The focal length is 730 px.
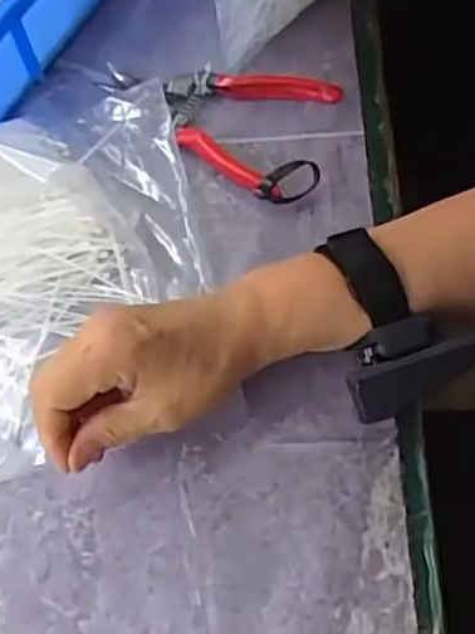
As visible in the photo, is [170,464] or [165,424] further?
[170,464]

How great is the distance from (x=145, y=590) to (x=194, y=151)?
0.274 meters

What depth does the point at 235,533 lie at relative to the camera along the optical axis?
380 mm

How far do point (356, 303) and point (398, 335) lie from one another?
2.7 centimetres

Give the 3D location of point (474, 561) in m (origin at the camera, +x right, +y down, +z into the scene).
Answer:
(0.131, 0.136, 0.399)

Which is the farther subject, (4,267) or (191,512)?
(4,267)

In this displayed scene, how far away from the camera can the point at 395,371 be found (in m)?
0.361

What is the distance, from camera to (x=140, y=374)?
0.347 metres

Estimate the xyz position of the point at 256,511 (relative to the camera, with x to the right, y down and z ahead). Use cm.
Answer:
(1.0, 10.3, 38.4)

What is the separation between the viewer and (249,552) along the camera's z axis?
0.374 metres

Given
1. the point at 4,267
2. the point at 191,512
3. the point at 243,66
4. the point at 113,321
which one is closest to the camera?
the point at 113,321

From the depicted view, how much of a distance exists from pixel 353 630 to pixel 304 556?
4.2cm

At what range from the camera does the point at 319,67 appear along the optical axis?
518 mm

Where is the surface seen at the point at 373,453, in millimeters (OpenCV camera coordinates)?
(73, 74, 390)

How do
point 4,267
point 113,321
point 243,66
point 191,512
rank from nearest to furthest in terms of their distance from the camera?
point 113,321 → point 191,512 → point 4,267 → point 243,66

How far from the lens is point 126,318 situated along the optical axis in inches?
13.84

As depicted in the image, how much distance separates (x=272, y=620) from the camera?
0.359 meters

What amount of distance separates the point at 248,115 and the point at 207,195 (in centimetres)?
7.6

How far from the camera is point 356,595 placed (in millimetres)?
362

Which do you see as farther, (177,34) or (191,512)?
(177,34)

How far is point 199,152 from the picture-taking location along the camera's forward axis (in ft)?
1.577

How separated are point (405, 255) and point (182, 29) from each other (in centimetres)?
27.5

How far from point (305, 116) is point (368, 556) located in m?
0.292
